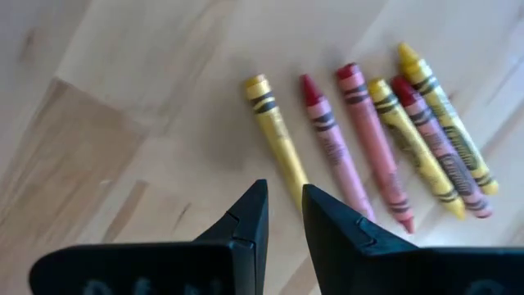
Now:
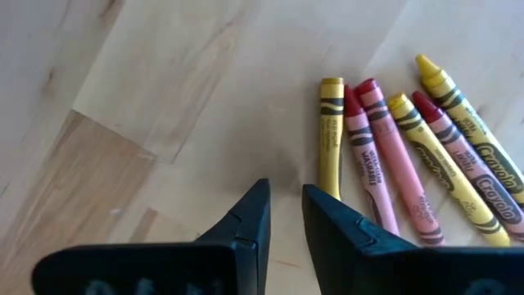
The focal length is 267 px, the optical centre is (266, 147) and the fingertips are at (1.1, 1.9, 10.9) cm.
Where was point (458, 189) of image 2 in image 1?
[424, 166]
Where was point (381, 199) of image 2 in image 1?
[348, 176]
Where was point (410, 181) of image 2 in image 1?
[383, 160]
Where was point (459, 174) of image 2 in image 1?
[427, 153]
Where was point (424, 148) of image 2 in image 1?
[398, 130]
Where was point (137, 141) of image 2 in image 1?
[126, 112]
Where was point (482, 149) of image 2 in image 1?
[449, 132]
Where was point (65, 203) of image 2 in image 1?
[51, 173]
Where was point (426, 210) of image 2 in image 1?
[395, 184]
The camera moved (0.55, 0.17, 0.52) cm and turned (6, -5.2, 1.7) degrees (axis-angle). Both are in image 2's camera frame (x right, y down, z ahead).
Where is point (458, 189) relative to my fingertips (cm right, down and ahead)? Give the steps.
Match in image 1: (424, 166)
Lens distortion: small
Corrected for the turn = (424, 166) rotated by (-6, 5.2, -1.7) degrees = (462, 191)
Disparity in x = 462 - 458 = 4 px, too small to triangulate
Depth by eye ≈ 11.0 cm
Right of the camera = (x - centre x) · depth / focal length = (458 - 266) · 11.0 / 267 = 7.9 cm
Down from the camera = (y - centre y) · depth / focal length = (189 - 147) · 11.0 / 267 = 1.7 cm
Offset = (right, down, depth) - fingertips = (7.9, 1.7, 11.0) - (1.1, 1.9, 10.9) = (6.8, -0.2, 0.1) cm
Between the fingers? no
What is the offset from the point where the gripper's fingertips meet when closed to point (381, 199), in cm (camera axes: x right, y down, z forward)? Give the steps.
Match in image 1: (348, 176)
Lens distortion: small
Corrected for the turn = (348, 176) rotated by (-6, 5.2, -1.7) degrees = (378, 203)
Disparity in y = 203 - 199 = 4 px, too small to triangulate
Depth by eye ≈ 10.8 cm
Right of the camera = (x - centre x) · depth / focal length = (381 - 266) · 10.8 / 267 = 4.7 cm
Down from the camera = (y - centre y) · depth / focal length = (199 - 147) · 10.8 / 267 = 2.1 cm
Offset = (right, down, depth) - fingertips = (4.7, 2.1, 10.8) - (1.1, 1.9, 10.9) = (3.6, 0.2, -0.1) cm
Between the fingers? maybe
